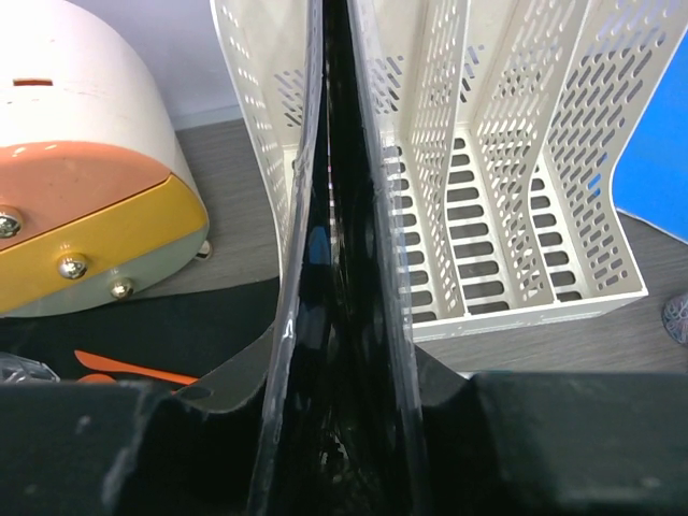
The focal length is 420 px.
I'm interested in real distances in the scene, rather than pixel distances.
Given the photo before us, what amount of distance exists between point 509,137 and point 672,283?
247 mm

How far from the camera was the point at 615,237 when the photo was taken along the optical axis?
1.300 feet

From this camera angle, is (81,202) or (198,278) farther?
(198,278)

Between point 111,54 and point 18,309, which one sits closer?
point 111,54

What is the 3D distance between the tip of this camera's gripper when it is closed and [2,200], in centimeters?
26.4

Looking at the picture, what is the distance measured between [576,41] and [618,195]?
26.8 cm

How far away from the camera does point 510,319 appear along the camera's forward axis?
398 millimetres

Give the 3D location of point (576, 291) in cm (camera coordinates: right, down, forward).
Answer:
(25.2, 3.4, 45.6)

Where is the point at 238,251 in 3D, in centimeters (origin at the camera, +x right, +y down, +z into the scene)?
(-12.5, -1.1, 49.4)

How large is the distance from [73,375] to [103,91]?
304 mm

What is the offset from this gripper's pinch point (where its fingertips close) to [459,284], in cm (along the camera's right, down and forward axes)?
(11.3, 0.5, 25.5)

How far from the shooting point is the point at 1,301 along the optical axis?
35.9 centimetres

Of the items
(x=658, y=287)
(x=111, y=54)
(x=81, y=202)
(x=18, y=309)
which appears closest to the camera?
(x=81, y=202)

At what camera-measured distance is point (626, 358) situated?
0.434 meters

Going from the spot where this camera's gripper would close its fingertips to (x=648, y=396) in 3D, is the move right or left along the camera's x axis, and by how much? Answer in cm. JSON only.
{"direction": "right", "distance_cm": 2.8}

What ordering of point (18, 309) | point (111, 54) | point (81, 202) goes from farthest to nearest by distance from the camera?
point (18, 309), point (111, 54), point (81, 202)

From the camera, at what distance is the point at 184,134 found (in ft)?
1.827

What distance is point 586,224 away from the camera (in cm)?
44.2

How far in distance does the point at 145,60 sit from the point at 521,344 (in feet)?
1.750

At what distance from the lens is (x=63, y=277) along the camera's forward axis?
366 millimetres

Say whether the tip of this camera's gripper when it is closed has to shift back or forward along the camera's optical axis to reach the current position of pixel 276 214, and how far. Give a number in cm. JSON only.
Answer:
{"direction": "forward", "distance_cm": 25.3}

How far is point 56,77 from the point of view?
0.963ft

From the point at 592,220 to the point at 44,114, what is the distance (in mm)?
481

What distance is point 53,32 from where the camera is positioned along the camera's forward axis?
315 millimetres

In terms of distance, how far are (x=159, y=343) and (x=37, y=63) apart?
279 mm

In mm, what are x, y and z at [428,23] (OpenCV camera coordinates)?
(72, -204, 361)
